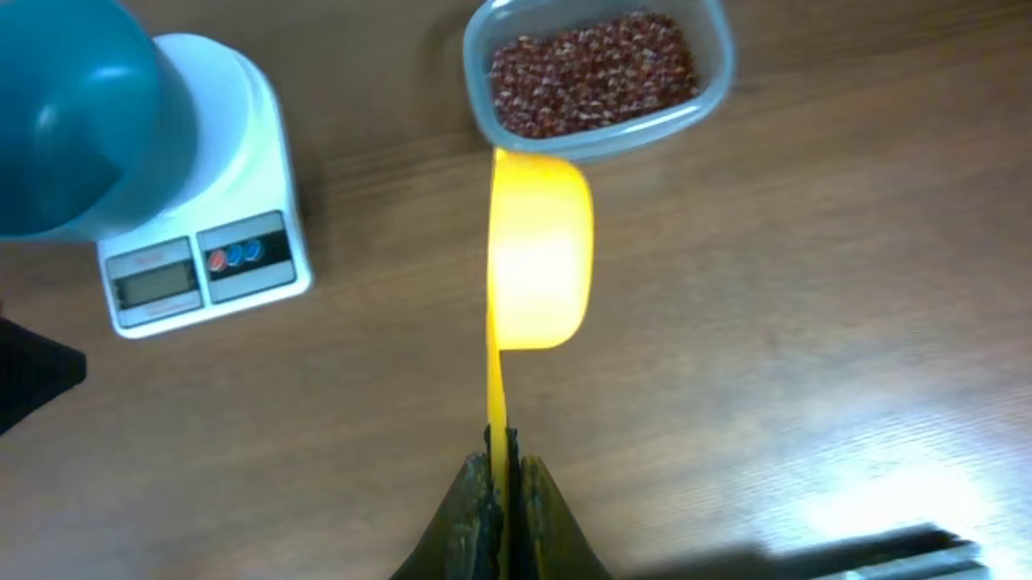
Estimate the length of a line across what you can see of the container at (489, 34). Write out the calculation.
Physical size ≈ 16.3 cm
Edge pixels: (466, 80), (731, 80)
Apparent size = 731 - 466 = 265 px
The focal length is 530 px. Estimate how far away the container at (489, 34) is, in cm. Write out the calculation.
Distance = focal length * physical size / apparent size = 530 * 16.3 / 265 = 32.6 cm
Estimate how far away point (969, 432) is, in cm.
33.7
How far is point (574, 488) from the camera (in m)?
0.355
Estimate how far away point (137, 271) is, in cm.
39.0
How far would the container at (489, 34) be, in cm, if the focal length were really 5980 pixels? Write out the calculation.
Distance = focal length * physical size / apparent size = 5980 * 16.3 / 265 = 367.8 cm
